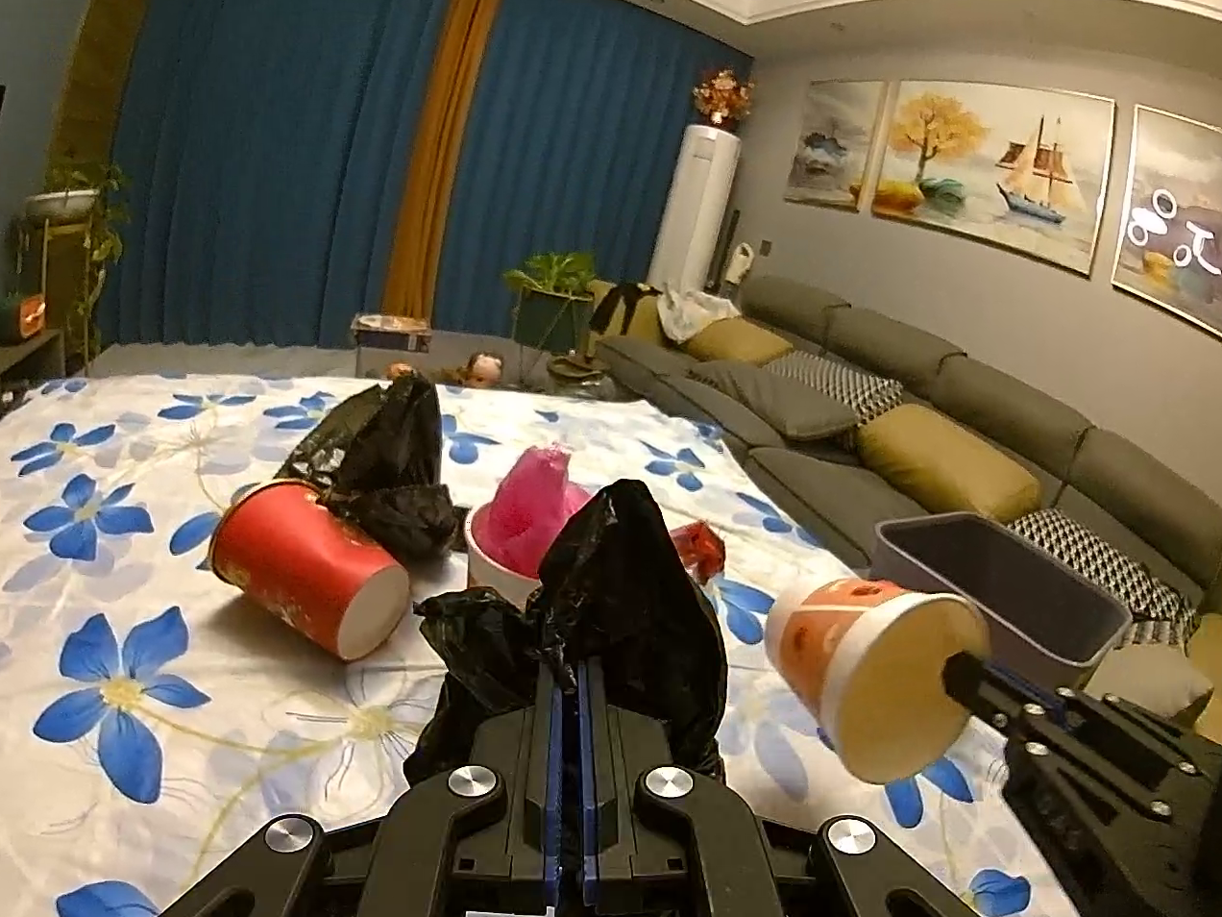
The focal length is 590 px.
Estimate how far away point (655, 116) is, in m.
2.930
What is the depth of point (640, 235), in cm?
331.7
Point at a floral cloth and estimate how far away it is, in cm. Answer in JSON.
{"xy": [73, 608], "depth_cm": 22.6}
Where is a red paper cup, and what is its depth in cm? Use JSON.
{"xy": [281, 548], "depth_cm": 24.5}
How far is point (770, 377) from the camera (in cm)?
207.7
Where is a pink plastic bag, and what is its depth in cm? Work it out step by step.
Position in the image: (537, 500)
Edges: (496, 562), (569, 454)
Size in pixels = sqrt((569 - 496)^2 + (562 - 454)^2) = 130 px
Physical size ≈ 4.9 cm
Depth = focal length * physical size / size in pixels = 590 * 4.9 / 130 = 22.2 cm
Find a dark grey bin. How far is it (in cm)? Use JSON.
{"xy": [1055, 626], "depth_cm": 44.5}
